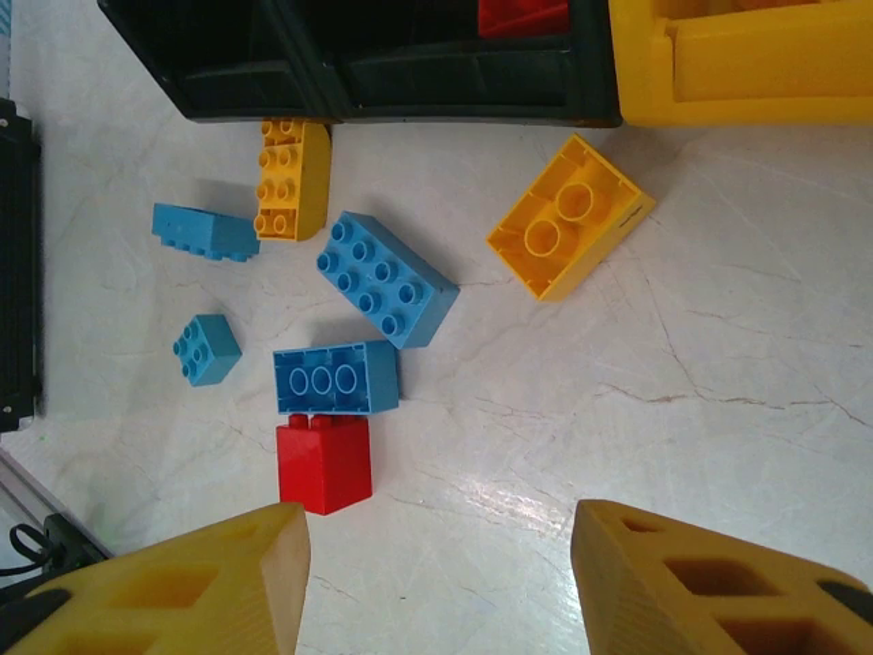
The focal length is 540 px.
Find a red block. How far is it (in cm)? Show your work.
Pixel: (322, 450)
Edge pixels: (324, 416), (324, 513)
Apparent span = 513 - 416 = 97 px
True span ≈ 4.3 cm
Depth = focal length · true span / apparent span = 540 · 4.3 / 97 = 23.9 cm
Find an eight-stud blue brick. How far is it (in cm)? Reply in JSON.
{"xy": [201, 232], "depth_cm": 29.0}
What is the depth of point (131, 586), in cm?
6.6
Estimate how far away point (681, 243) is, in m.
0.178
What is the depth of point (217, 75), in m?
0.255
